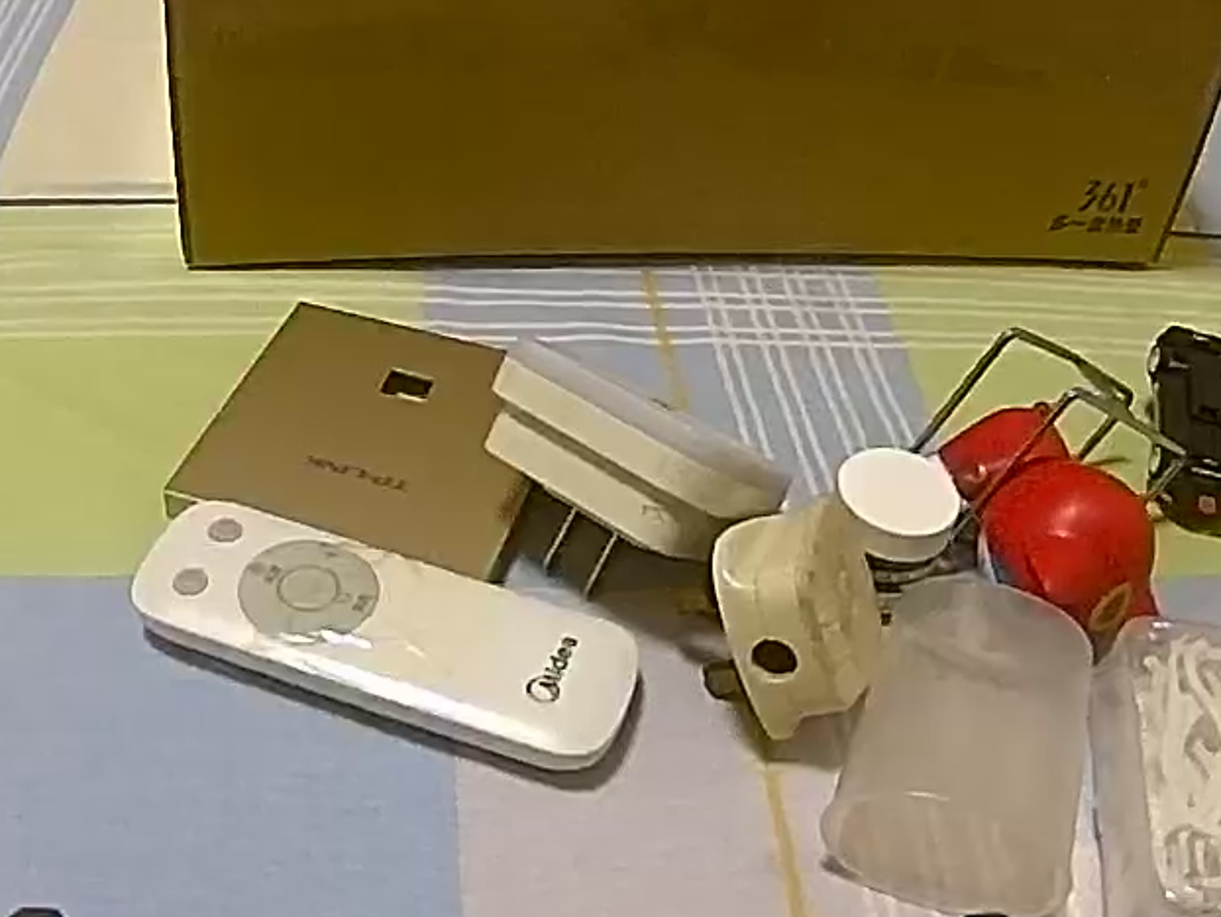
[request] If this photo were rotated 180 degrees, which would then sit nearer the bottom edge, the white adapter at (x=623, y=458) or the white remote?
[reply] the white adapter
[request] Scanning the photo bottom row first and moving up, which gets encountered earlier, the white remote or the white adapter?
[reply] the white remote
